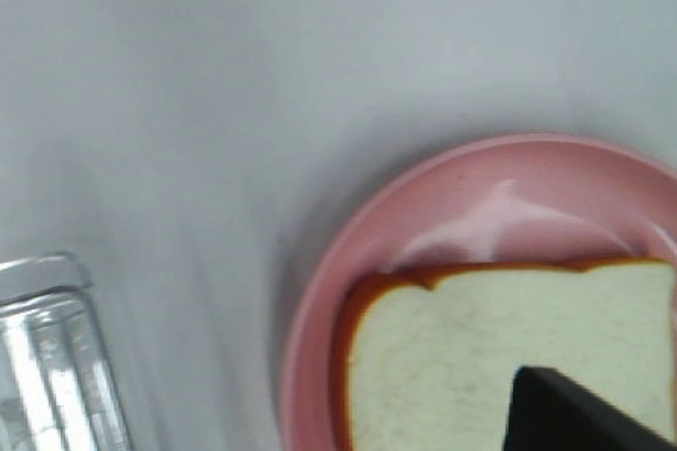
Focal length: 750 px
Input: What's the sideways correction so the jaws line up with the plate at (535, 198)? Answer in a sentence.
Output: That's 11.8 cm to the right.
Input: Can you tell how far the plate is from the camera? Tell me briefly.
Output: Looks like 30.1 cm.
